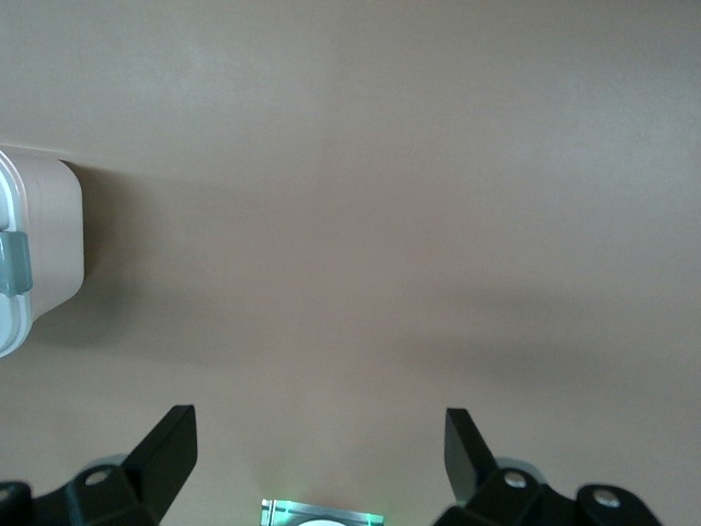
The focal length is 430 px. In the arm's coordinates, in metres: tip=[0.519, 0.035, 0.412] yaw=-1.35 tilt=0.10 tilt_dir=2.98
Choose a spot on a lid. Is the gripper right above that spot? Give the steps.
Lid: at (15, 269)
Spot straight below the gripper: (353, 246)
Offset right in the picture ~ -0.335 m
Offset up in the picture ~ 0.005 m (measured in the arm's xy plane; from this camera angle, the point appears below the landing spot)
Picture right, in the arm's axes = (cos(yaw), sin(yaw)) = (cos(-1.35), sin(-1.35)) = (0.219, -0.976)
Picture up, in the arm's axes = (-sin(yaw), cos(yaw)) = (0.976, 0.219)
Move = offset right * picture right + offset up * picture up = -0.335 * (0.219, -0.976) + 0.005 * (0.976, 0.219) = (-0.068, 0.328) m
Target = tip + move = (0.519, 0.035) + (-0.068, 0.328) = (0.451, 0.363) m
Distance to move = sqrt((-0.068)**2 + 0.328**2) = 0.335 m
Lined up (within 0.02 m)? 0.335 >= 0.02, so no
